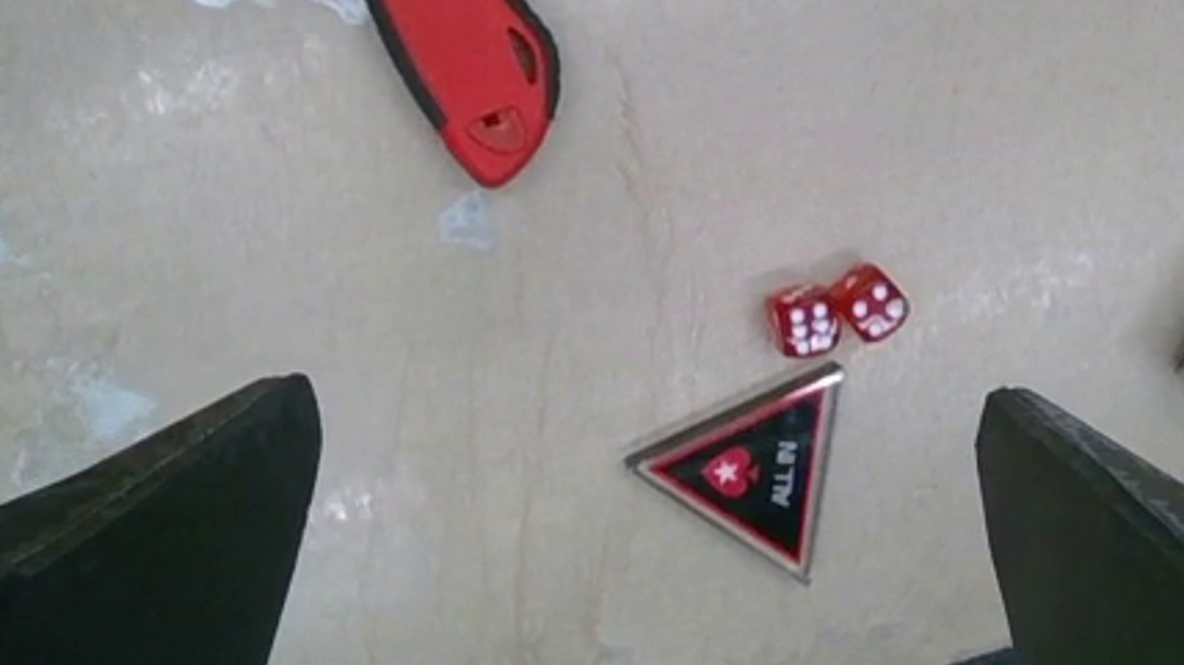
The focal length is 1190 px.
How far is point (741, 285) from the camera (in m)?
0.358
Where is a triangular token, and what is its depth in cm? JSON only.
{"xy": [735, 464], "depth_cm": 35.9}
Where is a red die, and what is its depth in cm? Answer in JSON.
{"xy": [873, 304], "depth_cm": 34.8}
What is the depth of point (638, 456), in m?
0.357
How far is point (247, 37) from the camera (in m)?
0.320
